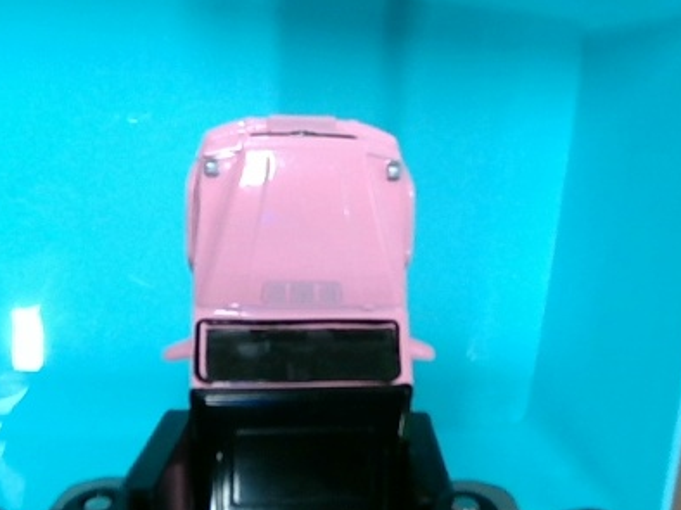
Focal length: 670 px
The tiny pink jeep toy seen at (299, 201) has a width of 5 centimeters.
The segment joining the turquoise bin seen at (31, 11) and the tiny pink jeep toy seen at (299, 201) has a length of 20 centimeters.
